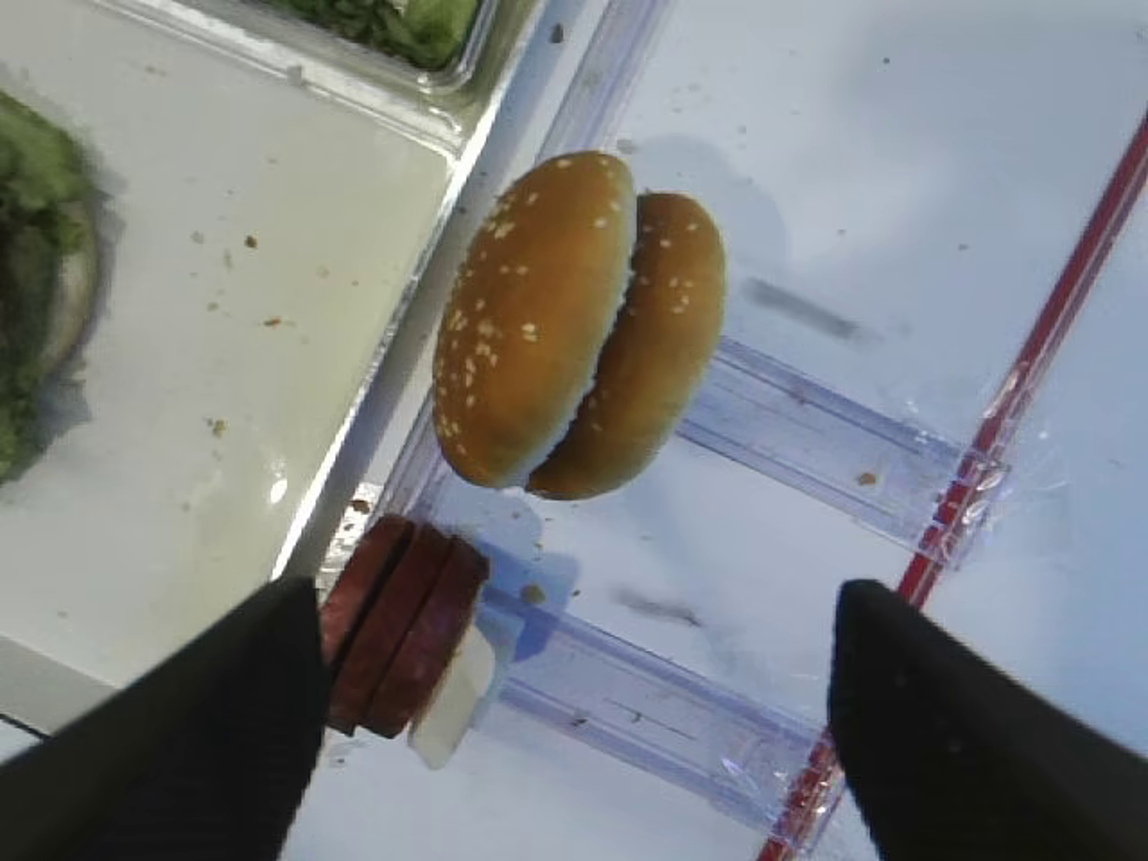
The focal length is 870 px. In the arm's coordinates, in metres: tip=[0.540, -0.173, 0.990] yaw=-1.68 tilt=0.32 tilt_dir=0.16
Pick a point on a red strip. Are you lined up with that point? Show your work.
Red strip: pixel (946, 533)
Spot straight below the gripper: (609, 502)
Offset right in the image ~ 0.111 m
Offset up in the image ~ -0.022 m
Image right, in the arm's axes = (cos(yaw), sin(yaw)) = (cos(-1.68), sin(-1.68)) = (-0.109, -0.994)
Image up, in the arm's axes = (-sin(yaw), cos(yaw)) = (0.994, -0.109)
Move = offset right * image right + offset up * image up = 0.111 * (-0.109, -0.994) + (-0.022) * (0.994, -0.109) = (-0.034, -0.108) m
Target = tip + move = (0.540, -0.173) + (-0.034, -0.108) = (0.506, -0.281) m
Length of the move = sqrt((-0.034)**2 + (-0.108)**2) = 0.113 m
Lined up (within 0.02 m)? 0.113 >= 0.02, so no
